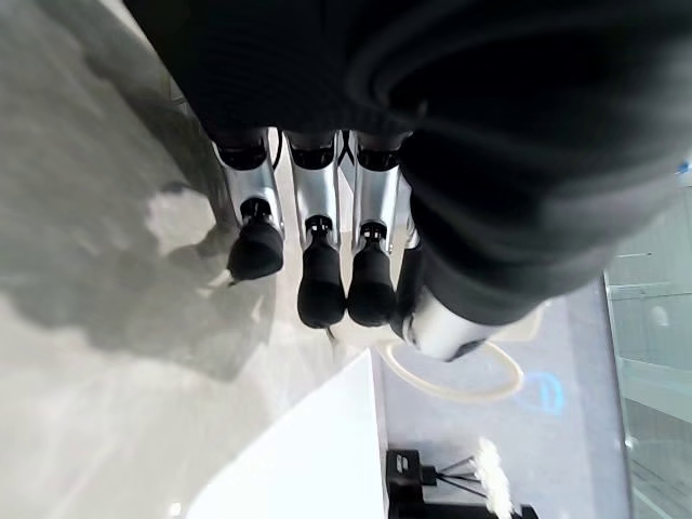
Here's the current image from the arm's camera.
**From where this photo was taken, how far away is the point at (163,205), in cm? Format: JSON**
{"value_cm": 11.0}

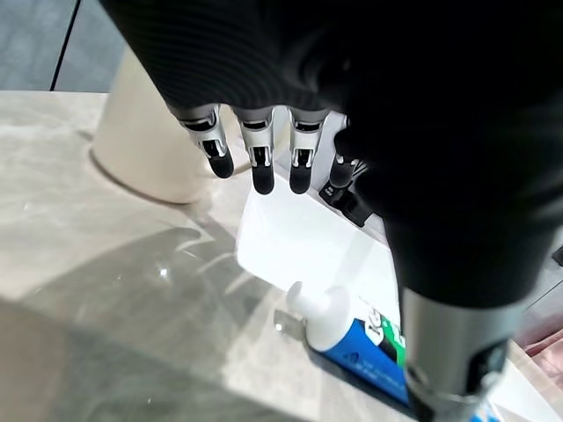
**From where this photo was taken, how far away is the point at (32,78), in cm? Format: JSON**
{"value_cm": 51.5}

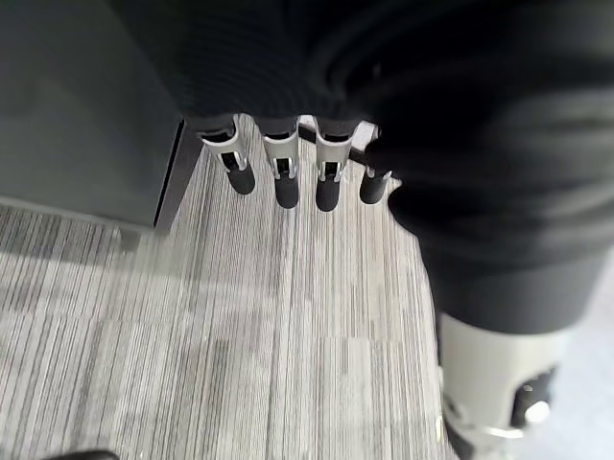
**From where this photo was taken, how far away is the point at (344,337), in cm? Format: JSON**
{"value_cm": 74.6}

